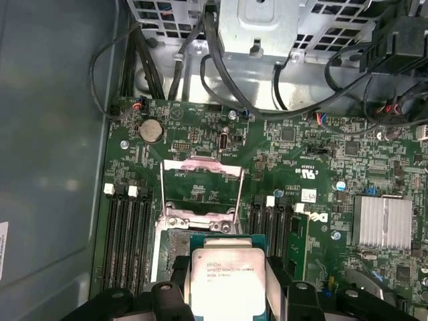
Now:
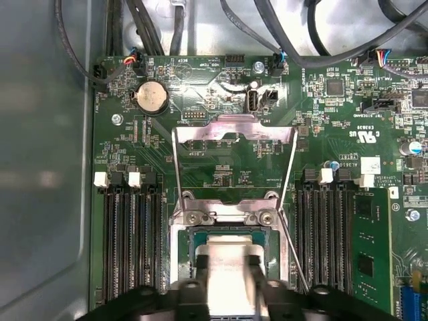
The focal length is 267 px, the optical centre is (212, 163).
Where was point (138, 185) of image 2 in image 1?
[135, 195]
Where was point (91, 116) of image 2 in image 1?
[106, 140]
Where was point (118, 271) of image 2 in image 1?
[115, 255]
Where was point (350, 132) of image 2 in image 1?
[296, 169]
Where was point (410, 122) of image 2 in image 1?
[342, 166]
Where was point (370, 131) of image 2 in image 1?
[311, 170]
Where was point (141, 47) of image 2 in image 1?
[147, 89]
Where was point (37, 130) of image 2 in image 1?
[71, 155]
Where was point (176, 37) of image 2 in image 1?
[174, 84]
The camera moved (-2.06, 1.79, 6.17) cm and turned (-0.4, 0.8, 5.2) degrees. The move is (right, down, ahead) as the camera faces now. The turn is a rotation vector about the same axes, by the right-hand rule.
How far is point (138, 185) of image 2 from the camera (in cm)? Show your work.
In image 1: (135, 195)
Lens distortion: small
Without the rotation = (135, 195) rotated by (0.4, -0.8, -5.2) degrees = (134, 200)
Shift in y = 200 - 185 = 15 px
Pixels from centre = 200 - 163 = 37 px
Depth = (focal length · move down - pixels from centre · move ahead) / shift = (267 · 1.79 - 37 · 6.17) / 15 = (477.93 - 228.29) / 15 = 249.64 / 15 = 16.6 cm
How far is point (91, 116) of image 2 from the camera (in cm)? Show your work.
In image 1: (106, 140)
Lens distortion: small
Without the rotation = (106, 140) rotated by (0.4, -0.8, -5.2) degrees = (100, 148)
Shift in y = 148 - 116 = 32 px
Pixels from centre = 148 - 163 = -15 px
Depth = (focal length · move down - pixels from centre · move ahead) / shift = (267 · 1.79 - (-15) · 6.17) / 32 = (477.93 - (-92.55)) / 32 = 570.48 / 32 = 17.8 cm
